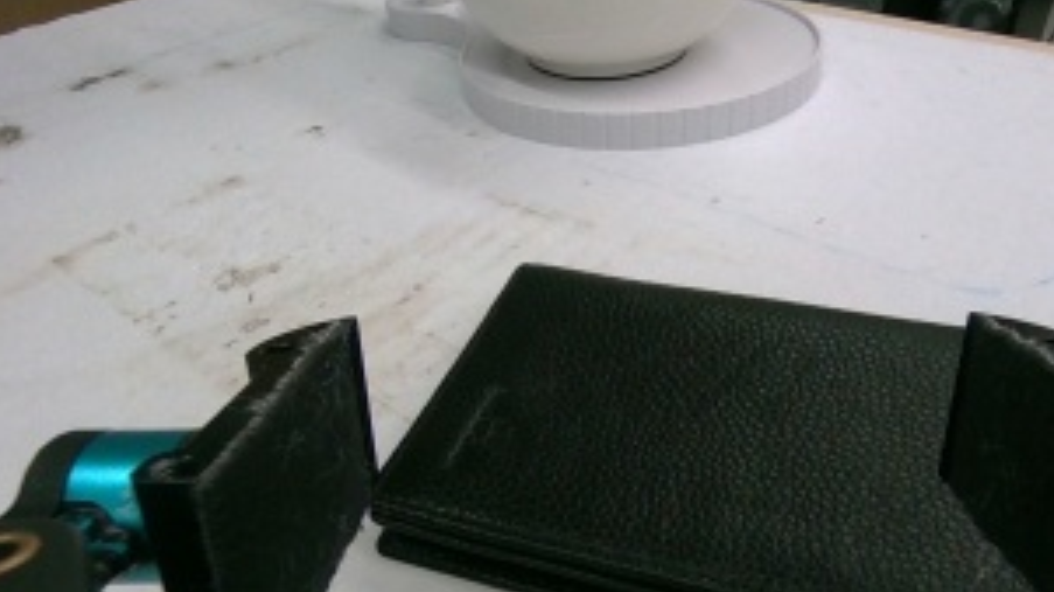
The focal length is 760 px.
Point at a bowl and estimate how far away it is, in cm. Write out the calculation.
Pixel: (597, 29)
Edge pixels: (484, 29), (712, 29)
Apparent size = 712 - 484 = 228 px
Physical size: about 9.4 cm
Depth = focal length * physical size / apparent size = 760 * 9.4 / 228 = 31.3 cm
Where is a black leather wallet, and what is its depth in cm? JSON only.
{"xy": [663, 467], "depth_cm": 15.9}
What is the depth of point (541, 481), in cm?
15.9
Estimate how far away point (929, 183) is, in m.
0.271
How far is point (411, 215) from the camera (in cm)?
27.6
